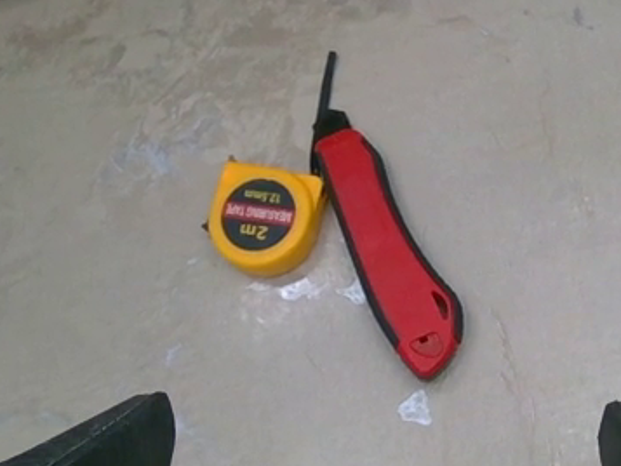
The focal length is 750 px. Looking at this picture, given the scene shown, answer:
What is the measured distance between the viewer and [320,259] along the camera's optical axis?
406 mm

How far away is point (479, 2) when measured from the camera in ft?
1.419

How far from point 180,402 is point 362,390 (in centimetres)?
9.8

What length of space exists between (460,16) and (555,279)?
0.165 m

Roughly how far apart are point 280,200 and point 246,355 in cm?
8.3

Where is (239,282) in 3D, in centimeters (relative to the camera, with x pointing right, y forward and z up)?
(-3.7, 41.5, -2.7)

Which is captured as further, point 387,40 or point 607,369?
point 387,40

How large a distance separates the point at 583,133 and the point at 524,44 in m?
0.064

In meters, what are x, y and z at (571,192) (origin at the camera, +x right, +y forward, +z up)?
(0.137, 0.381, 0.022)

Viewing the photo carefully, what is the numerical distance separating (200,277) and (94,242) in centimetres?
6.9

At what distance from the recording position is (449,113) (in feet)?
1.359

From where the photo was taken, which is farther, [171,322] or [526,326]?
[171,322]

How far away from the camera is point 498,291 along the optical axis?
1.227 ft

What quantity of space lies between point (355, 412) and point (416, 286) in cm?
7.1

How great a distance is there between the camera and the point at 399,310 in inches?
14.31

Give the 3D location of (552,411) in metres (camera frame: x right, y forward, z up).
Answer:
(0.117, 0.347, -0.086)

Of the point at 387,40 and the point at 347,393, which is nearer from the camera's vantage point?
the point at 347,393

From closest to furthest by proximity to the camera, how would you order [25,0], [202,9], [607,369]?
[607,369], [202,9], [25,0]

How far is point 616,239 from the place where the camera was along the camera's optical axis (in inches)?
14.41

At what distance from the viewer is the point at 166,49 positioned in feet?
1.572

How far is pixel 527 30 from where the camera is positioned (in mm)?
419

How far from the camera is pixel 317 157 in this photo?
0.412 m

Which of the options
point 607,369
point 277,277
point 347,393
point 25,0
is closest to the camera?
point 607,369
